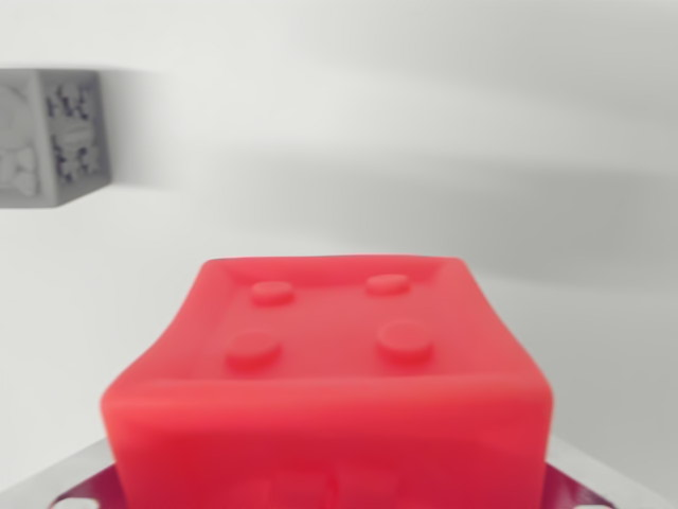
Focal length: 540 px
estimated depth of point (400, 463) (centimetres) ... 7.1
measured distance point (498, 229) to point (535, 352) (centimetres) ... 7.3
point (385, 123) → point (400, 463) length (centimetres) ... 20.9
